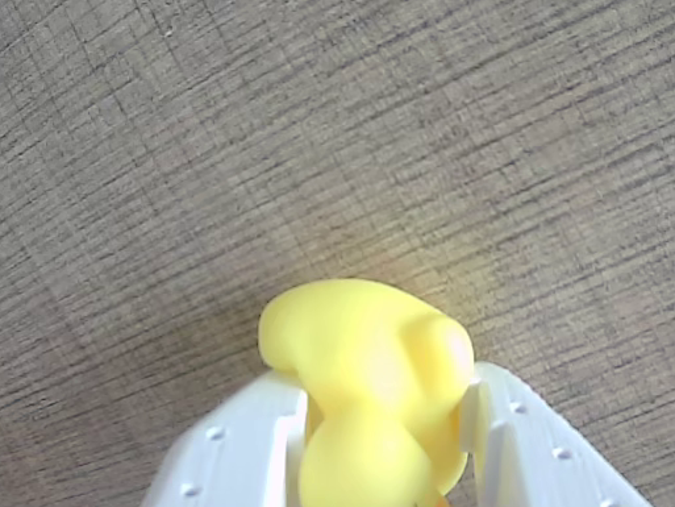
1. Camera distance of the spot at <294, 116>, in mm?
96 mm
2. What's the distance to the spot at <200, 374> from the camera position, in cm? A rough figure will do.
12 cm
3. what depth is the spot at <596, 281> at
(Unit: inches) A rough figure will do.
4 in
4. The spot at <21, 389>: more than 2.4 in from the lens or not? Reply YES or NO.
YES
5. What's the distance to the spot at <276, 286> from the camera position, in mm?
109 mm
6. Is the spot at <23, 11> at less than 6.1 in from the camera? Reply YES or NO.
YES
